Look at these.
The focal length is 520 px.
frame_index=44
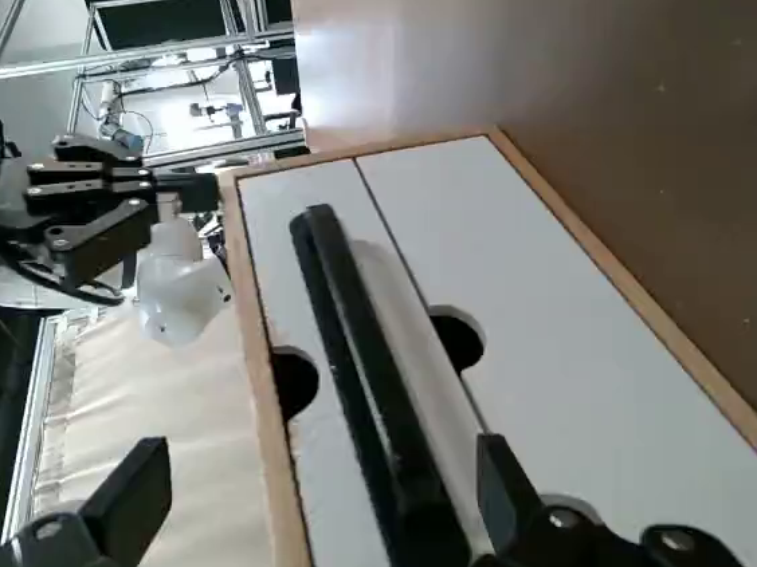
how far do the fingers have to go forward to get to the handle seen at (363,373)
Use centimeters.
Approximately 6.4 cm
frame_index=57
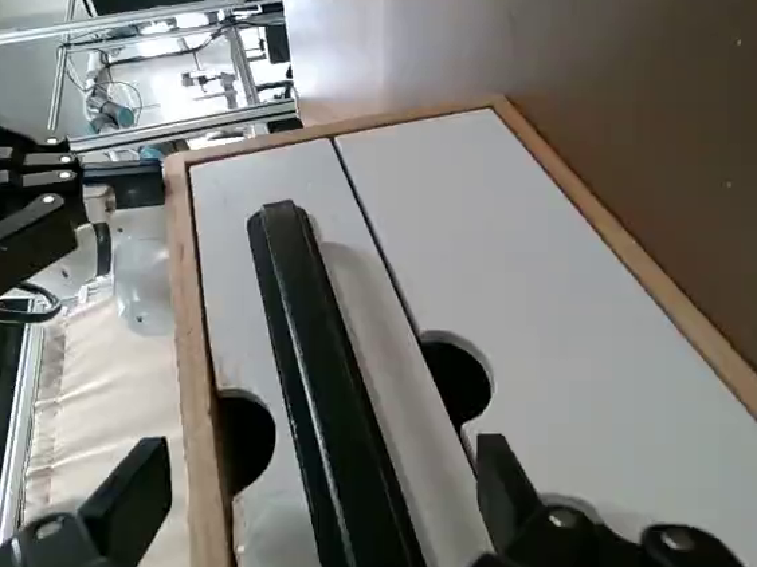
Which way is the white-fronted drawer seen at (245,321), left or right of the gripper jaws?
Left
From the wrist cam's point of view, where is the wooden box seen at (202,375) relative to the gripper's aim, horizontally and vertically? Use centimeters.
Left: 5.1 cm and up: 0.4 cm
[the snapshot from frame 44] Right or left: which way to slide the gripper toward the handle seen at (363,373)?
Right
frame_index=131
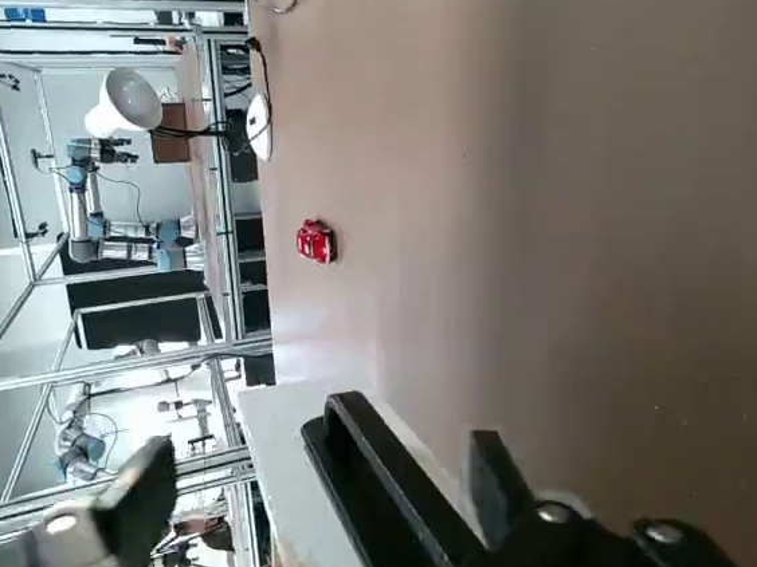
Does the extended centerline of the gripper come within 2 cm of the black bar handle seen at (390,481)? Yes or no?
No
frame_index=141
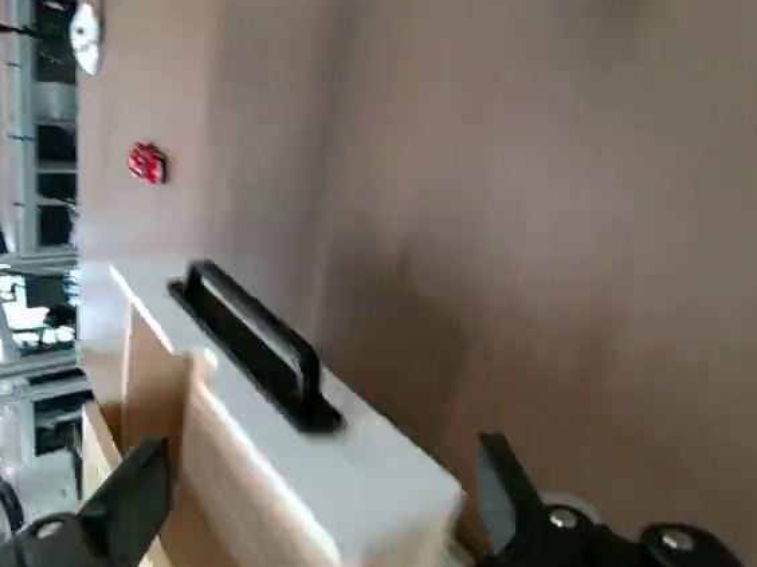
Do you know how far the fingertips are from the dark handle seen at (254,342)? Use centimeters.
Approximately 17.3 cm
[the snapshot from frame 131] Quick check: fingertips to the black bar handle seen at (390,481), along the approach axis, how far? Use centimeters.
Approximately 1.9 cm
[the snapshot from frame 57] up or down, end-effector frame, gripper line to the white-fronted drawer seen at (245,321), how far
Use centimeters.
Up: 2.1 cm
